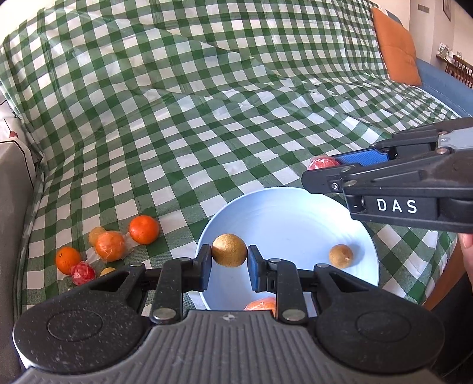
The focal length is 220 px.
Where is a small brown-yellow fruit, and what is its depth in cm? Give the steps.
Pixel: (229, 248)
Edge pixels: (229, 233), (229, 266)
Span in the image = 266 - 233 = 33 px
True span ≈ 2.3 cm
Depth = focal length · true span / span in the image = 220 · 2.3 / 33 = 15.3 cm
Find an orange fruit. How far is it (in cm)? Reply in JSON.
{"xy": [143, 228], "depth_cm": 24.8}
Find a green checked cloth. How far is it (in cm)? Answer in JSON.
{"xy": [166, 111], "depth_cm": 45.6}
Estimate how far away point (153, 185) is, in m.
0.334
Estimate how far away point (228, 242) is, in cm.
14.7
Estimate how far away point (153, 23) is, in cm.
38.4
